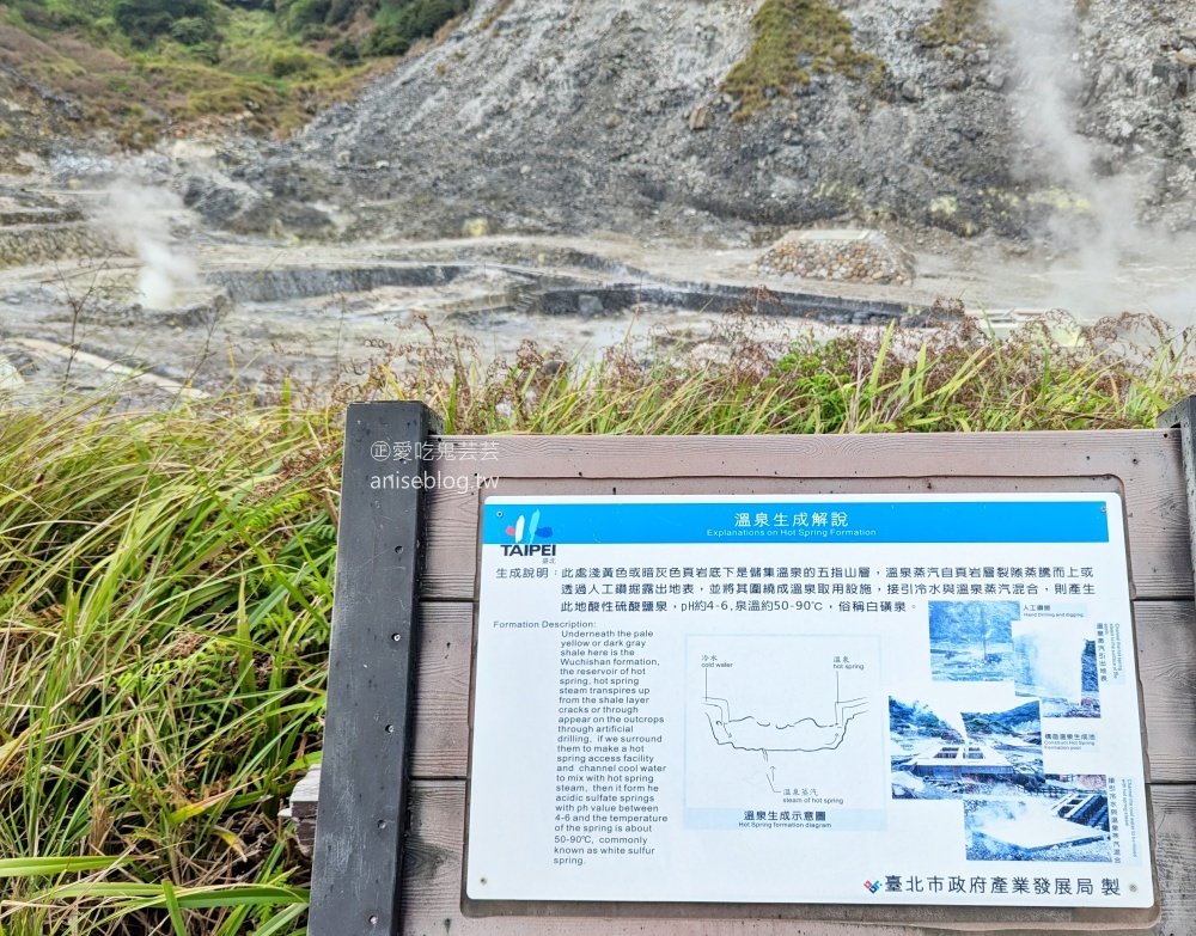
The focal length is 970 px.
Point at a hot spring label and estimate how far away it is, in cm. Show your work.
Pixel: (810, 704)
Opposite edges: (475, 695), (1135, 709)
Apparent size = √((1135 − 475)² + (709 − 695)²) = 660 px
True size ≈ 58.0 cm
Depth = focal length × true size ÷ apparent size = 970 × 58.0 ÷ 660 = 85.2 cm
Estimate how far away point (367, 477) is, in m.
0.915
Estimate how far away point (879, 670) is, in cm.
85.8
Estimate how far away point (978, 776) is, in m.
0.831
